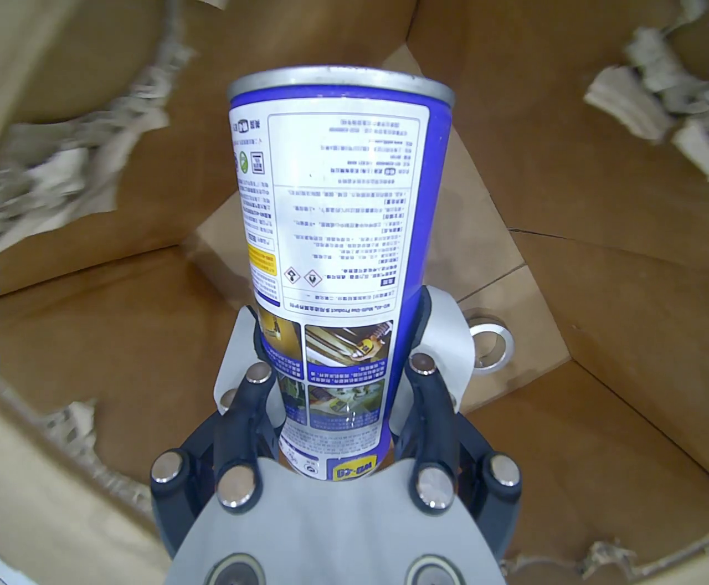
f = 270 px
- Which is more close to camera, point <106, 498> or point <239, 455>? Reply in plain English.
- Point <239, 455> is nearer.
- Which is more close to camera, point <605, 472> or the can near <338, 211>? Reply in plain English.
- The can near <338, 211> is nearer.
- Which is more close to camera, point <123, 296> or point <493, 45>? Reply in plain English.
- Point <493, 45> is nearer.
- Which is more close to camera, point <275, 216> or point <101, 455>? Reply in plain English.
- Point <275, 216> is nearer.
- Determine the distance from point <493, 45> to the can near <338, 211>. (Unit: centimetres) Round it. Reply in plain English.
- My estimate is 12 centimetres.
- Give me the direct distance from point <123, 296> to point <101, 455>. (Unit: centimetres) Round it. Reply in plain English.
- 9 centimetres
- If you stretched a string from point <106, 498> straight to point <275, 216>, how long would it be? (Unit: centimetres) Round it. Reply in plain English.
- 13 centimetres or so.
